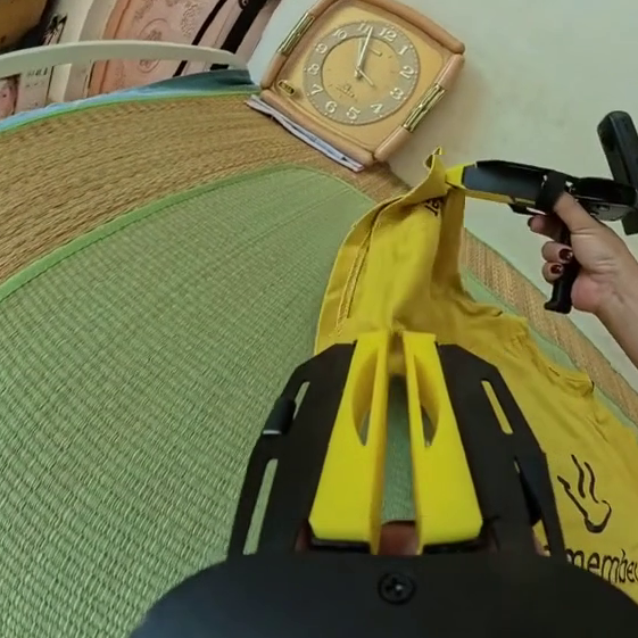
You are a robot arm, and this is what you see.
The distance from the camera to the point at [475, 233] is 899 mm.
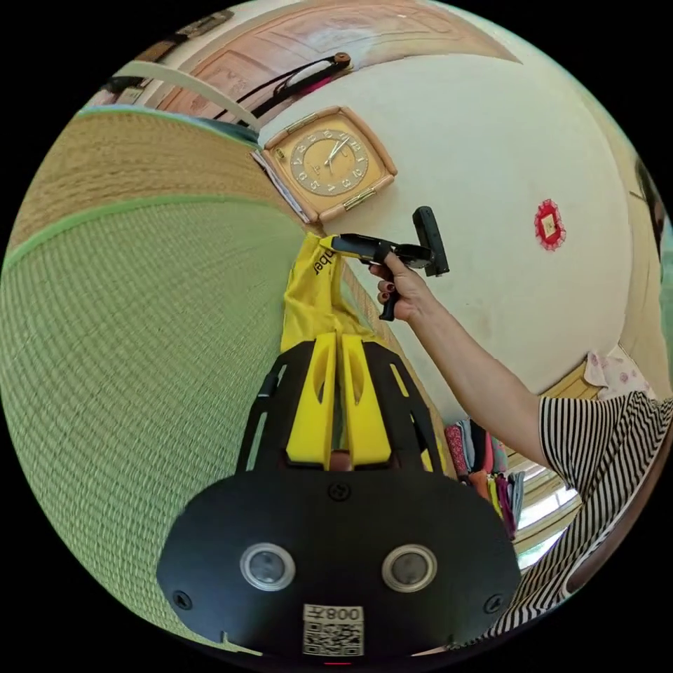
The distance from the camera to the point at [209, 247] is 218 mm.
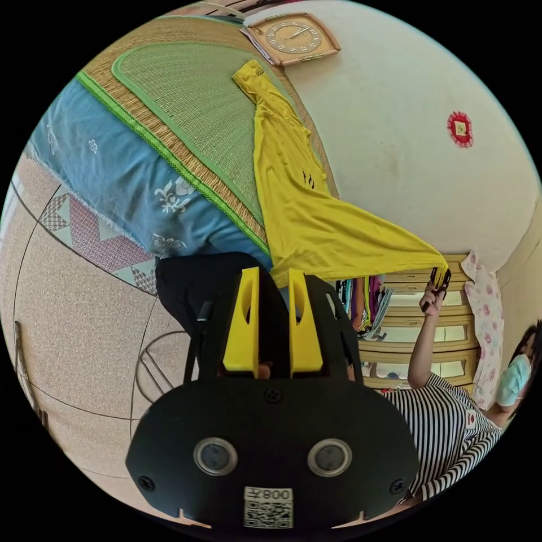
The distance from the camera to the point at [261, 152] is 328 mm.
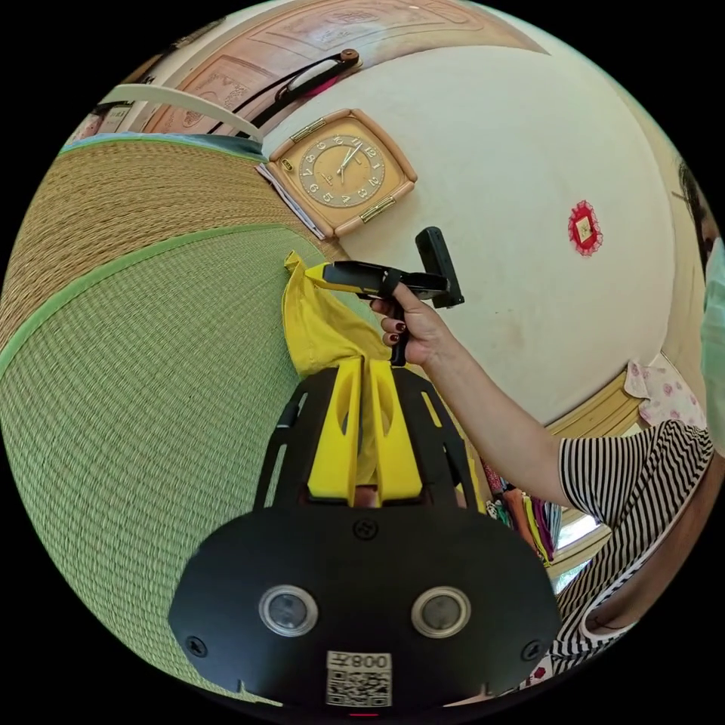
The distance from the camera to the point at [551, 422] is 1554 mm.
